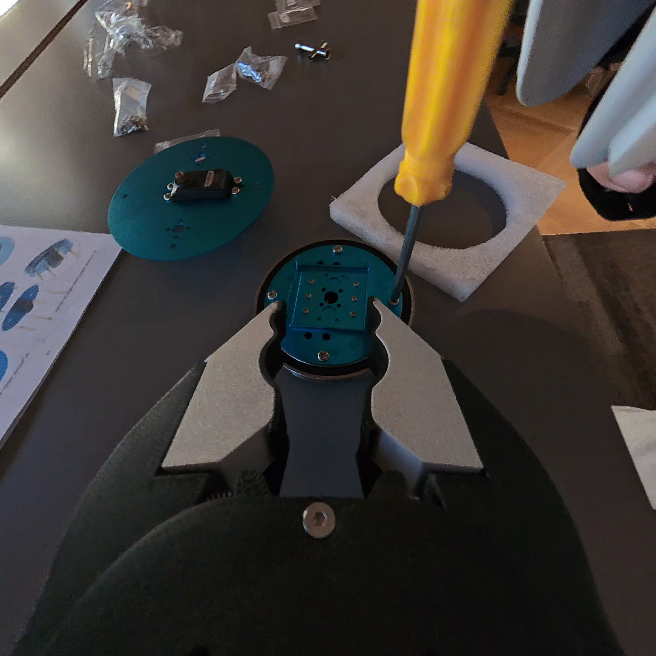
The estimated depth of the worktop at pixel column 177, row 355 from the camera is 7.0 inches.
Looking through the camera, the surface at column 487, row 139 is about 9.2 inches away.
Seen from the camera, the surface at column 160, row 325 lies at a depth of 7.5 inches.
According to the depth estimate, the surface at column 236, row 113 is 11.4 inches from the camera.
